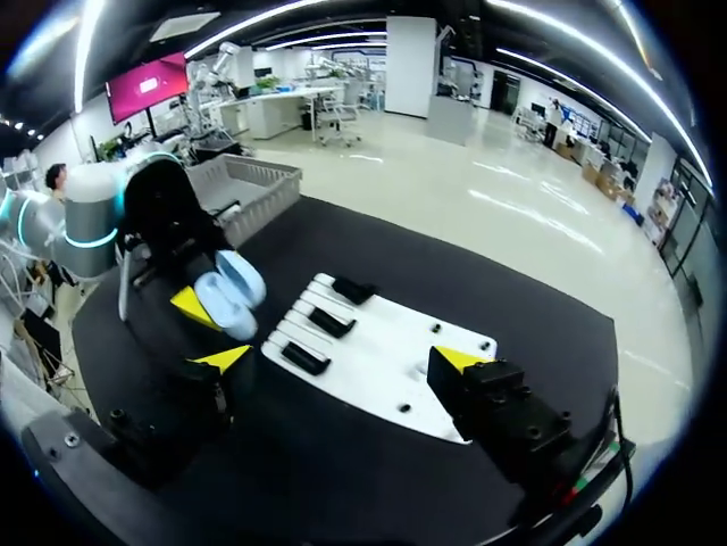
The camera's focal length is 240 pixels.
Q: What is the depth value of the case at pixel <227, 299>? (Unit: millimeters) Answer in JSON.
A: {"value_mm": 148}
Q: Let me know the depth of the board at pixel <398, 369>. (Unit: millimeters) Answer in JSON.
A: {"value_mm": 278}
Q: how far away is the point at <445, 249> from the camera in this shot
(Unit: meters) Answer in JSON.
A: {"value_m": 0.43}
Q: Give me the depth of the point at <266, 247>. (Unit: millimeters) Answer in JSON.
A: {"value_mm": 433}
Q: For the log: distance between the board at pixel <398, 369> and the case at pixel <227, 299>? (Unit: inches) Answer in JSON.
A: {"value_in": 9}
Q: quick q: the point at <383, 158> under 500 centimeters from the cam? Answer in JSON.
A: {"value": true}
